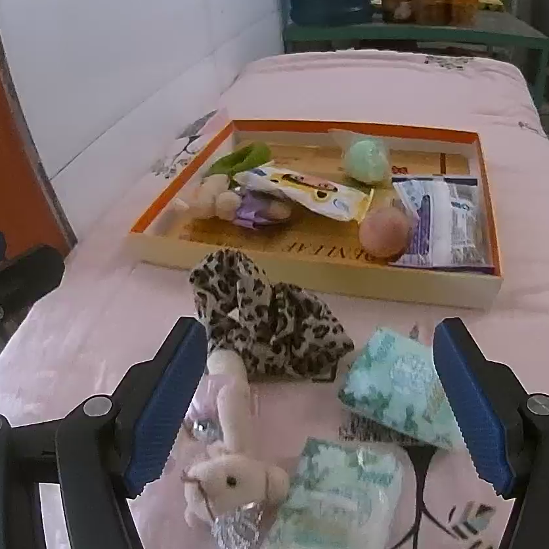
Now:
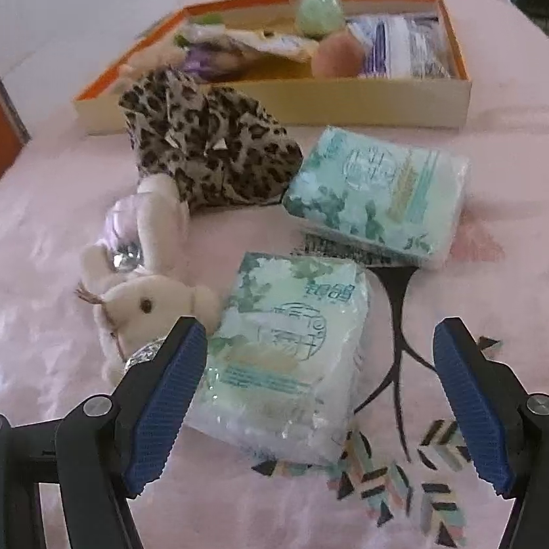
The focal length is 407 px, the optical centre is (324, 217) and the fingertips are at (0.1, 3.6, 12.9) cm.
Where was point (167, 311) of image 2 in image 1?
[247, 486]
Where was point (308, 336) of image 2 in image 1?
[357, 512]
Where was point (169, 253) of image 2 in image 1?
[245, 433]
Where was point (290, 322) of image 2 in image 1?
[344, 500]
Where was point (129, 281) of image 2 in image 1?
[214, 458]
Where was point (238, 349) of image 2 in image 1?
[305, 518]
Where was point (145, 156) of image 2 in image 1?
[213, 330]
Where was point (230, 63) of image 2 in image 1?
[282, 212]
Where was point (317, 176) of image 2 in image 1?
[368, 376]
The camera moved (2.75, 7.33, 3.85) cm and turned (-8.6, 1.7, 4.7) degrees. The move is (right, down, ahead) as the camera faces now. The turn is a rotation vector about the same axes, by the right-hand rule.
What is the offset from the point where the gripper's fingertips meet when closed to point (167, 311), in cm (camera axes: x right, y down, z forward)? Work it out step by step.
Match in image 1: (247, 486)
Lens distortion: too large to triangulate
Estimated depth ~ 14.4 cm
Right of the camera ~ -6.0 cm
Down from the camera ~ 3.6 cm
From the fingertips = (right, down, depth) - fingertips = (-6.0, 3.6, 14.4) - (0.1, 3.6, 12.9) = (-6.1, 0.0, 1.5) cm
Between the fingers? no
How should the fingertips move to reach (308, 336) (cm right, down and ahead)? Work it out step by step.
Match in image 1: (357, 512)
Lens distortion: too large to triangulate
Estimated depth ~ 13.8 cm
Right of the camera ~ -0.5 cm
Down from the camera ~ 4.2 cm
From the fingertips = (right, down, depth) - fingertips = (-0.5, 4.2, 13.8) - (0.1, 3.6, 12.9) = (-0.6, 0.6, 0.9) cm
Between the fingers? maybe
